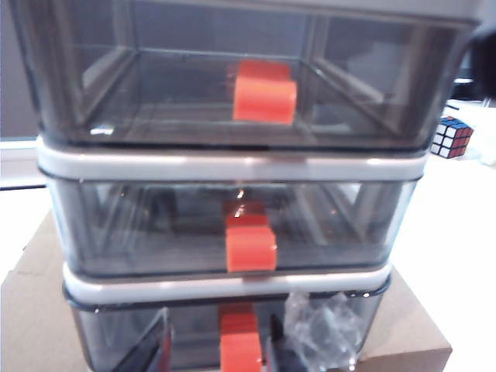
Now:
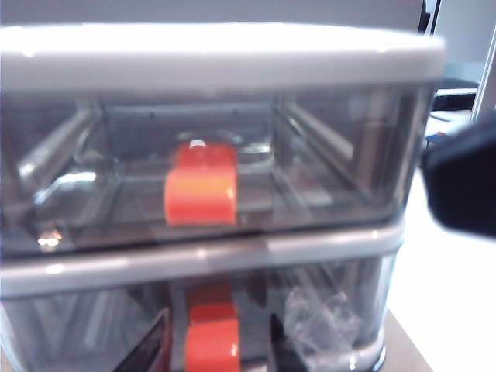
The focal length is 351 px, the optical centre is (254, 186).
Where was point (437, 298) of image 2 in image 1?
[432, 269]
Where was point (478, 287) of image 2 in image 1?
[472, 262]
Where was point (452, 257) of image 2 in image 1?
[449, 234]
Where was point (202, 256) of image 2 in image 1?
[246, 165]
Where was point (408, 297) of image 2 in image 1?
[405, 265]
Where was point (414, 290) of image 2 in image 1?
[410, 260]
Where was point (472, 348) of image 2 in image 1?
[461, 314]
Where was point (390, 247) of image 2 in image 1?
[412, 177]
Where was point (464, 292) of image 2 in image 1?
[458, 266]
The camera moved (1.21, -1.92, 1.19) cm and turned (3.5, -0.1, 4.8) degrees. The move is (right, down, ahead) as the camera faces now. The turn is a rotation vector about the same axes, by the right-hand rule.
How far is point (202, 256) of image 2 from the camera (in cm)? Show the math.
In image 1: (246, 165)
Lens distortion: small
With the camera's turn undone = (246, 165) rotated by (-3.5, 0.1, -4.8) degrees = (246, 187)
Shift in y = 187 - 256 = -69 px
Pixels from centre = 187 - 186 = 1 px
Depth = (focal length * move down - pixels from centre * move ahead) / shift = (351 * (-1.92) - 1 * 1.19) / (-69) = (-673.92 - 1.19) / (-69) = -675.11 / (-69) = 9.8 cm
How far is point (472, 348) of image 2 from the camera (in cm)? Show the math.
In image 1: (461, 314)
Lens distortion: small
With the camera's turn undone = (461, 314) rotated by (-3.5, 0.1, -4.8) degrees = (478, 321)
Shift in y = 321 - 348 = -27 px
Pixels from centre = 321 - 186 = 135 px
Depth = (focal length * move down - pixels from centre * move ahead) / shift = (351 * (-1.92) - 135 * 1.19) / (-27) = (-673.92 - 160.65) / (-27) = -834.57 / (-27) = 30.9 cm
